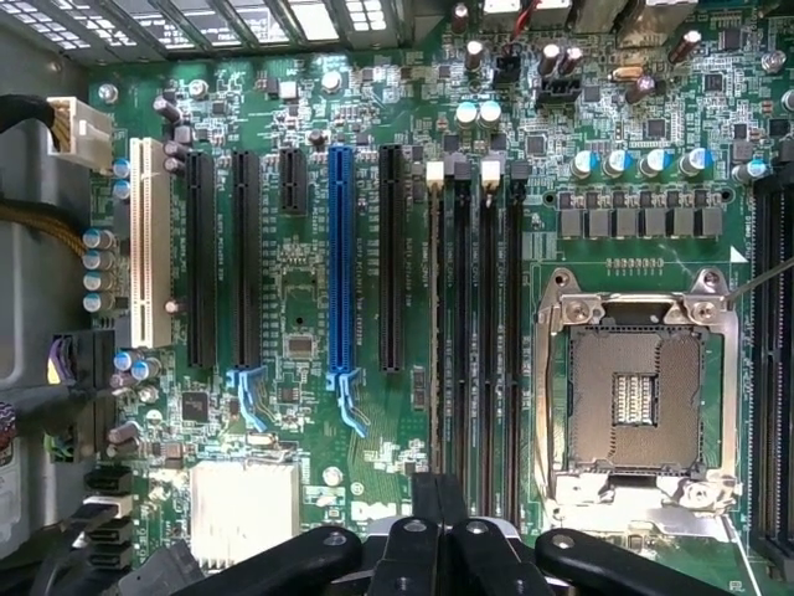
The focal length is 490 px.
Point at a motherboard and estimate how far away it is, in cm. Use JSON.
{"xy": [459, 255], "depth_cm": 19.7}
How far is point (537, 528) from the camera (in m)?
0.197
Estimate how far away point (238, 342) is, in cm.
20.2
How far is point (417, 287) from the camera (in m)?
0.202
